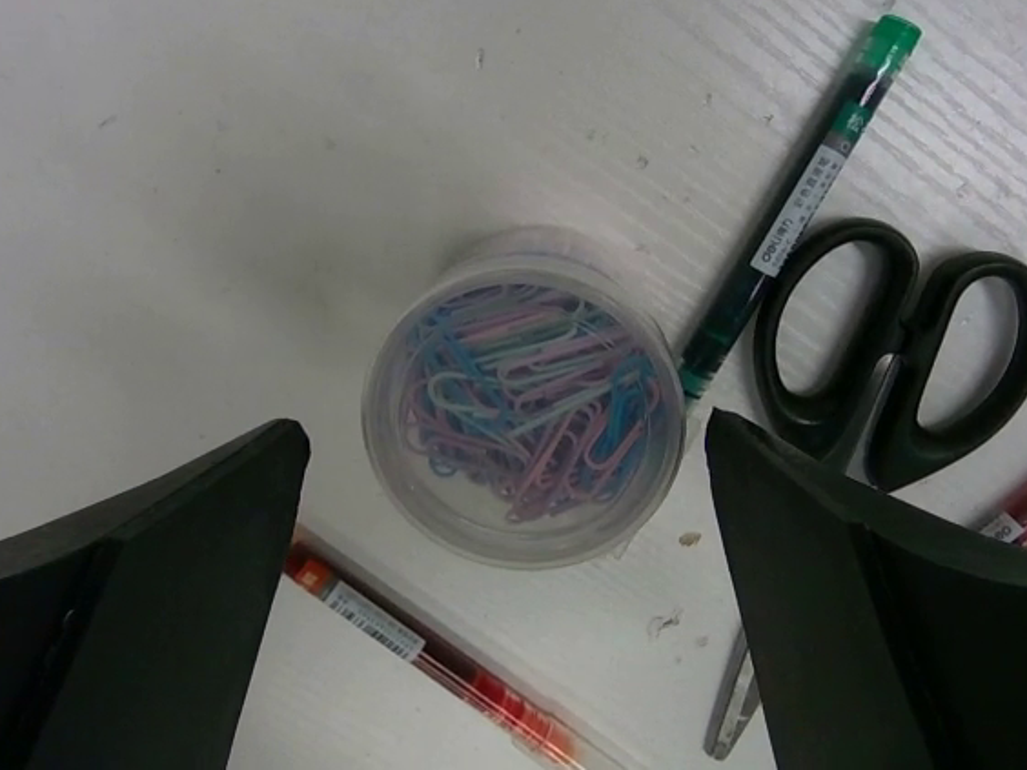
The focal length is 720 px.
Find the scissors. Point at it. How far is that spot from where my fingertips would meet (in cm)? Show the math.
Where the fingertips would meet: pixel (504, 431), depth ~ 14.9 cm
Scissors: pixel (864, 410), depth ~ 17.4 cm
Forward = object depth - fingertip depth = 17.4 - 14.9 = 2.5 cm
Right of the fingertips ~ 8.6 cm
Down from the fingertips ~ -0.2 cm
Distance = sqrt(forward**2 + right**2 + down**2) = sqrt(2.5**2 + 8.6**2 + (-0.2)**2) = 9.0 cm
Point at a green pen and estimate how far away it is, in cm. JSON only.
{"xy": [893, 40], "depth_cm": 15.2}
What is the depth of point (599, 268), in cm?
17.4
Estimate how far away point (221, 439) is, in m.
0.20
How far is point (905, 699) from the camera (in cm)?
7.0
